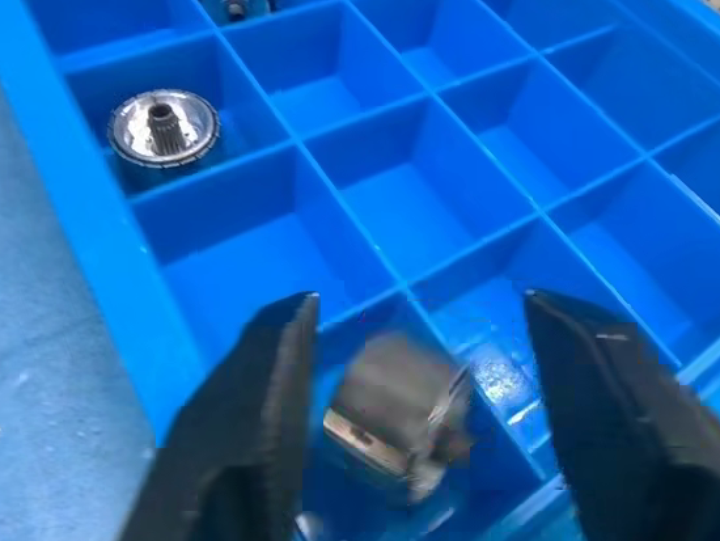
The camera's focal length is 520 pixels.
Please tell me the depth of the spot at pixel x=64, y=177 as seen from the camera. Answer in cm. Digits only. 11.6
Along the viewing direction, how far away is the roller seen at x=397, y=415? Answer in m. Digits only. 0.108
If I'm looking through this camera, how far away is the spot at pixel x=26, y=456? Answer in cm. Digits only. 13.5
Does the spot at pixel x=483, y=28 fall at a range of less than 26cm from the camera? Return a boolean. True
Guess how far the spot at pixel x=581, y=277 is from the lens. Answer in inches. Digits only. 5.9
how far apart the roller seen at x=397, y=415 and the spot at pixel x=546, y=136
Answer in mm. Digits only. 142
